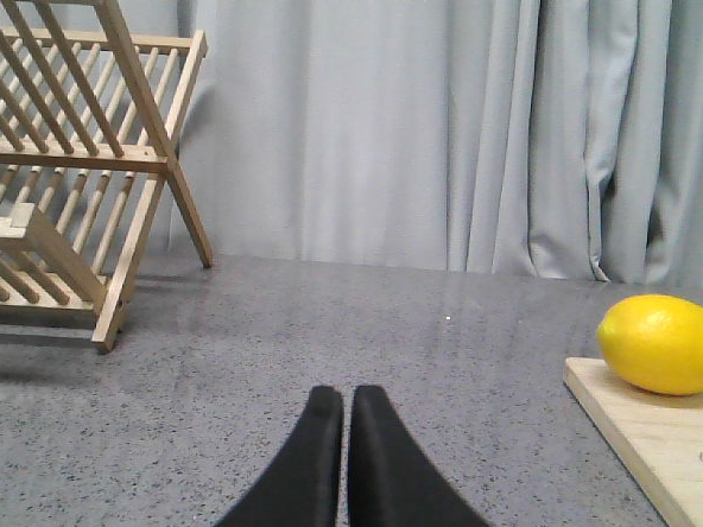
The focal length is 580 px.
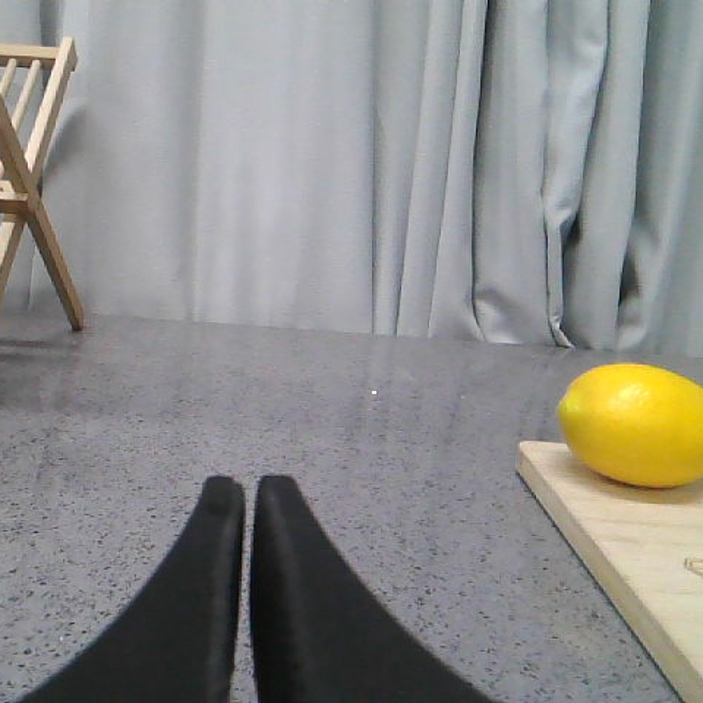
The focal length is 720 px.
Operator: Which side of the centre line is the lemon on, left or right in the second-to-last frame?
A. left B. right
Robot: B
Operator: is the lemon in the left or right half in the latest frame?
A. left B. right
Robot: B
